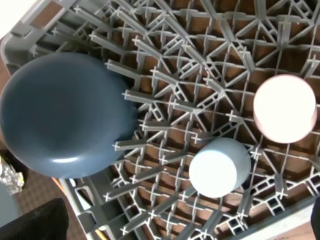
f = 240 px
the blue plate located at (62, 118) width across (millimetres): 169
the blue plate located at (62, 118) depth value (millimetres): 329
